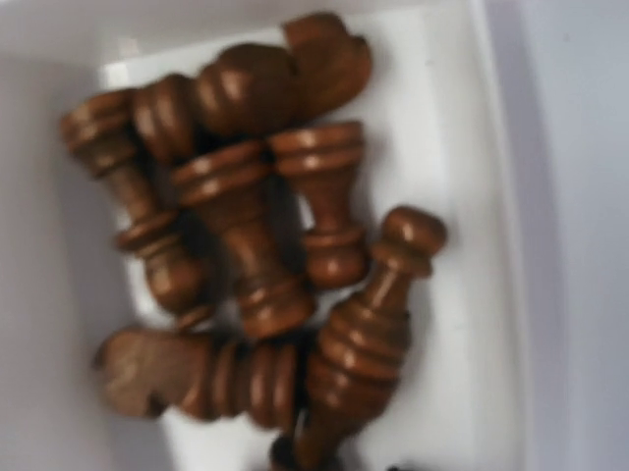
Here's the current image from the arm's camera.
Along the viewing direction, how far away is the spot at x=604, y=253 in centimeters? Round it.
~9 cm.
What is the Euclidean distance between the spot at x=389, y=151 and the spot at x=495, y=205 in centimeters? Round it.
~2 cm.
what depth is the spot at x=526, y=373 at
Report lengths in centimeters. Round it.
~9 cm.
Camera distance of the spot at x=534, y=296 in centimeters? Round it.
~9 cm.
What's the camera's distance to the spot at x=389, y=151 in centimeters? Round it.
~9 cm.
How far from the spot at x=534, y=296 is the spot at x=491, y=279 in centimeters? Round it.
~1 cm.
Camera-to-spot at x=409, y=305 range in centimeters? Round it.
~9 cm.
